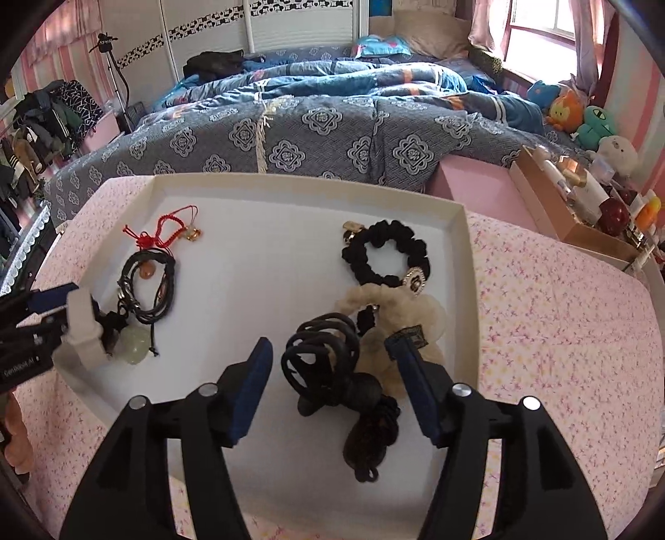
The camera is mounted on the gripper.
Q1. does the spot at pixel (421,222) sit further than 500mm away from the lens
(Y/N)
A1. N

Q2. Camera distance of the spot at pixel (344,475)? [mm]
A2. 117mm

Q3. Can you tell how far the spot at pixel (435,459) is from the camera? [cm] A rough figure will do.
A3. 12cm

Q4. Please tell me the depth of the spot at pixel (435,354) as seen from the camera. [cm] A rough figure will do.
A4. 15cm

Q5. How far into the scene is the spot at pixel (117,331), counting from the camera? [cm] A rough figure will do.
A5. 15cm

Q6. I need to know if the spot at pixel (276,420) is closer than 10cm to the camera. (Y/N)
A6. N

